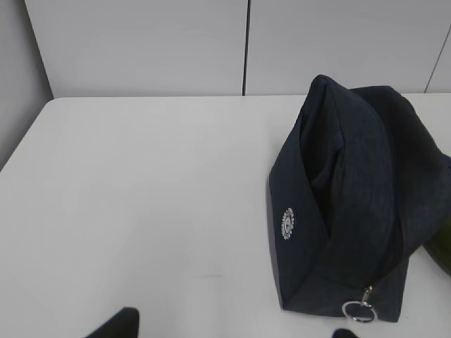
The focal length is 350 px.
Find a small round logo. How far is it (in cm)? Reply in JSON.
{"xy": [287, 224], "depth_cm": 40.6}
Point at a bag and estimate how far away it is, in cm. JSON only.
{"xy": [352, 191], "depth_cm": 30.5}
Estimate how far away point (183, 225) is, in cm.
47.4
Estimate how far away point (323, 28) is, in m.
0.67
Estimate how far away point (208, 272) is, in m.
0.42
